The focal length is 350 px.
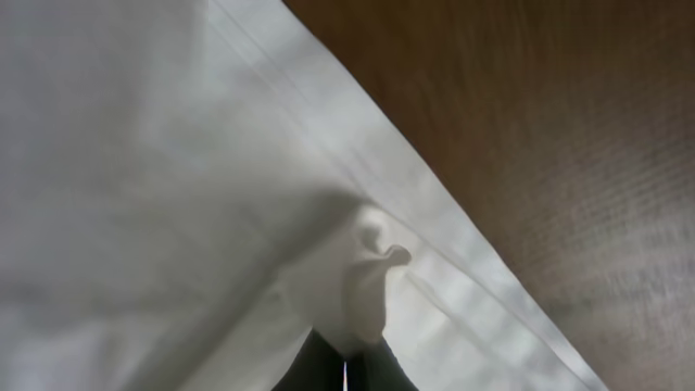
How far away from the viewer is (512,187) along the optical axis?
10.3 centimetres

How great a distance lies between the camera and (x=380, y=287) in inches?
4.36

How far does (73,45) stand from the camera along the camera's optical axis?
10.7 cm

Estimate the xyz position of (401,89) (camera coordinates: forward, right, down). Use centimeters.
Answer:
(10.2, 1.6, -3.0)

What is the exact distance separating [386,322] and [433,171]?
5.0 centimetres

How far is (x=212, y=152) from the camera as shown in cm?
10.9

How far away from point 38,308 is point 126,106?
0.083m

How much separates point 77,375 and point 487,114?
0.559ft

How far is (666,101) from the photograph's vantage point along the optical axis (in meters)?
0.095

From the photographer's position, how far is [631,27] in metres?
0.093

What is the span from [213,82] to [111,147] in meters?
0.040

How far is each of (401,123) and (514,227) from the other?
46 mm

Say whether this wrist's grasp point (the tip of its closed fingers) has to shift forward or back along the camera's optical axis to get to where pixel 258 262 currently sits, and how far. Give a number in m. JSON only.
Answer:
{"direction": "forward", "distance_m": 0.018}

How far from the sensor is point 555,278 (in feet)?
0.348

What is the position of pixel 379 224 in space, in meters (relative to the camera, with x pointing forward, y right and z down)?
(0.106, 0.011, 0.009)

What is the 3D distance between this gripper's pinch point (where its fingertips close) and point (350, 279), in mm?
19

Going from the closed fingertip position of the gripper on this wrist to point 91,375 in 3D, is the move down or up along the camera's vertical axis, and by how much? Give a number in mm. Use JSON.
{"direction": "down", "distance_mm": 33}

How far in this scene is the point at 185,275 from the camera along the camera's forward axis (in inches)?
4.61

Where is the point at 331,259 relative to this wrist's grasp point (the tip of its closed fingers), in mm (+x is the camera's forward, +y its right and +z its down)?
(16, -4, -15)

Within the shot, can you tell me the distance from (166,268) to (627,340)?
148mm

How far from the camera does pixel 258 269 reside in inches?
4.47

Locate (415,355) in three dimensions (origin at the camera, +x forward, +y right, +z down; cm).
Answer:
(11.3, 2.3, 5.2)
